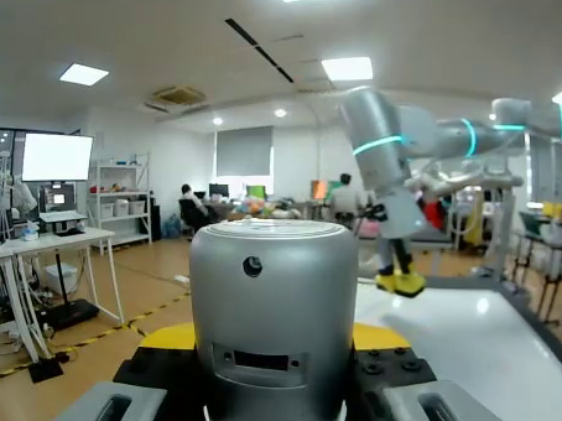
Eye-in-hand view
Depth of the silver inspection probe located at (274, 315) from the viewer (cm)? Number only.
6.4
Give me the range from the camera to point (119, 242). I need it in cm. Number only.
382.9
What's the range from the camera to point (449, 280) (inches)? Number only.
27.8
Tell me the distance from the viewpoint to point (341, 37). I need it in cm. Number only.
228.0
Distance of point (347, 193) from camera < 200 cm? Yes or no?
No.
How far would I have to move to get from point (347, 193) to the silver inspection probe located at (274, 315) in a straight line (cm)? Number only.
417.5
